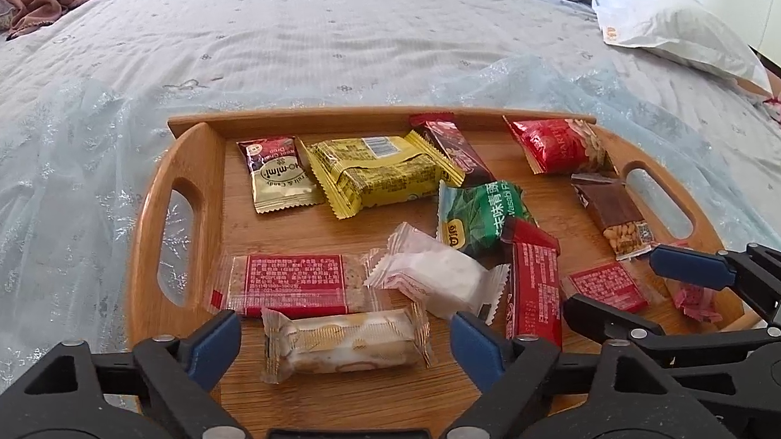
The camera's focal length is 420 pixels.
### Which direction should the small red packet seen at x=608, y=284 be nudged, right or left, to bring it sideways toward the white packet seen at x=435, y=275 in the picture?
left

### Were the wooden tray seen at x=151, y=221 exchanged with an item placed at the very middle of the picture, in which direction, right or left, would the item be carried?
left

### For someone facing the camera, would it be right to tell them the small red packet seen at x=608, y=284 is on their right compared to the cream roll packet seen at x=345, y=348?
no

